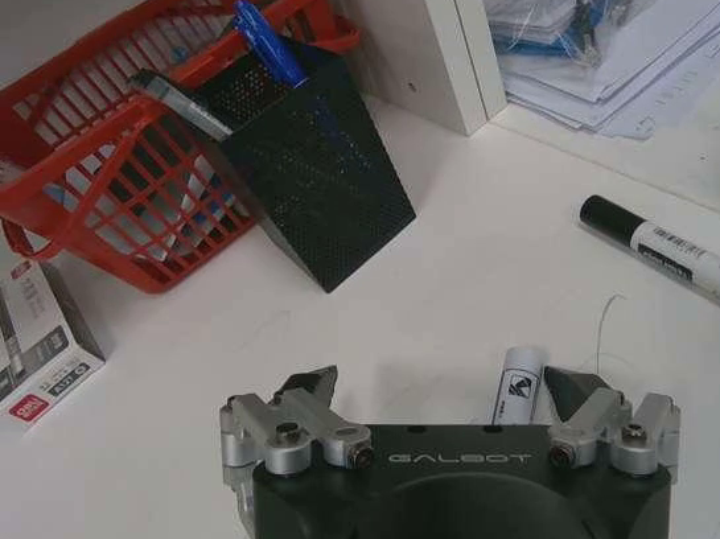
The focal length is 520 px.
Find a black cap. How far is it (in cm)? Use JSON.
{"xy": [611, 218], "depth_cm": 24.8}
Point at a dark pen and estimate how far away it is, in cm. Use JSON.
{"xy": [179, 99], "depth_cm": 25.3}
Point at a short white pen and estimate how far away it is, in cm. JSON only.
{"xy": [518, 389], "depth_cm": 21.3}
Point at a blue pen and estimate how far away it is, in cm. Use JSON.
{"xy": [271, 48], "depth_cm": 27.0}
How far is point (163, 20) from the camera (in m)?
0.403
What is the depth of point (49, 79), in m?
0.377
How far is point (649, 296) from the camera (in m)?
0.230
